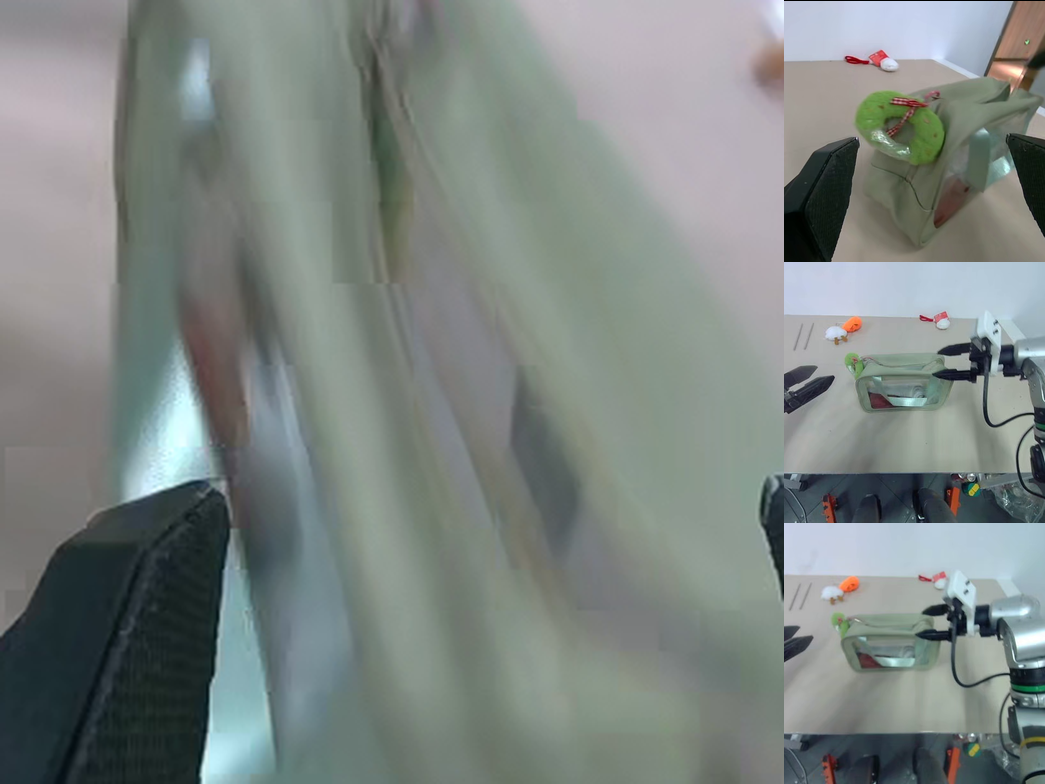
The range from the camera to the point at [116, 647] is 69 millimetres.
From the viewpoint of this photo, the point at [101, 560] is 78 millimetres away.
Seen from the camera, the point at [157, 575] lies at a depth of 78 millimetres.
